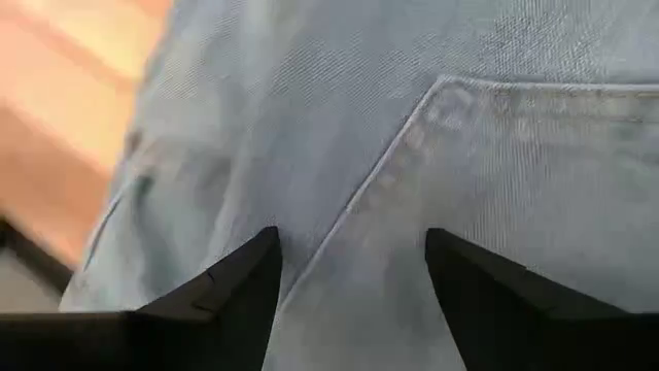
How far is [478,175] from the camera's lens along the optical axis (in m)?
0.10

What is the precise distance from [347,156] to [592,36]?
8.1 centimetres

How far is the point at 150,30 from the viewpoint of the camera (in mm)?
145

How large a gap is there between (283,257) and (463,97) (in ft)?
0.26

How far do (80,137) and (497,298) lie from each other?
18.2 cm

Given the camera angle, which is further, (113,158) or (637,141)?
(113,158)

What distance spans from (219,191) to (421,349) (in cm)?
8.9

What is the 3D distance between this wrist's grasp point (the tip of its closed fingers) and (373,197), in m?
0.02

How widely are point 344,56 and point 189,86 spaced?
2.26 inches

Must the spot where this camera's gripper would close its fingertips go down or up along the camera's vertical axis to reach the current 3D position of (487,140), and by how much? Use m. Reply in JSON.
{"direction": "up", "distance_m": 0.033}

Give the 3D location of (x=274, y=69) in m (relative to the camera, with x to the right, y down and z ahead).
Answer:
(-0.018, -0.040, 0.116)

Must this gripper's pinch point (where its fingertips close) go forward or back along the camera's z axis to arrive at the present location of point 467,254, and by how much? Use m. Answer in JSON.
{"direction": "back", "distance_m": 0.025}

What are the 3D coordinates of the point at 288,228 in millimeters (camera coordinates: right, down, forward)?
(-13, 15, 115)

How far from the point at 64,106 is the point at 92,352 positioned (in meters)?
0.17

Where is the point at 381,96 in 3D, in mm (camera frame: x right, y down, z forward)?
(18, -29, 110)

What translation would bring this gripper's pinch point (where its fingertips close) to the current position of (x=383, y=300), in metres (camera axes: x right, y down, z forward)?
(0.009, 0.020, 0.002)

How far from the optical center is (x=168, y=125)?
122 mm

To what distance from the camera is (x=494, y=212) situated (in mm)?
104

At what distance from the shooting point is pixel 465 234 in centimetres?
10.6

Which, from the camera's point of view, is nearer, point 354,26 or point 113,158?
point 354,26

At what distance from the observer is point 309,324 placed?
0.12 metres

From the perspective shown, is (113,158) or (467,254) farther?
(113,158)

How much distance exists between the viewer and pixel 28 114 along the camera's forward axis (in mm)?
164

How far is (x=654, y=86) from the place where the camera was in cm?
9.2

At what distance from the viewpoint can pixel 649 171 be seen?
0.10 m
